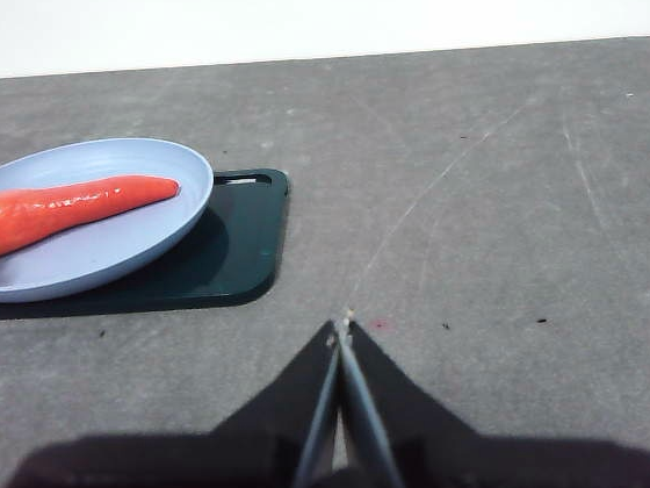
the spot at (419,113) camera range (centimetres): 54.0
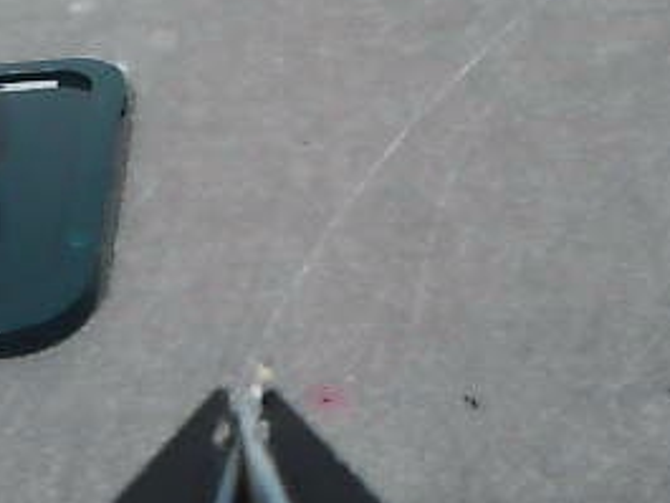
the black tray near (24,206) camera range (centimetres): 36.2
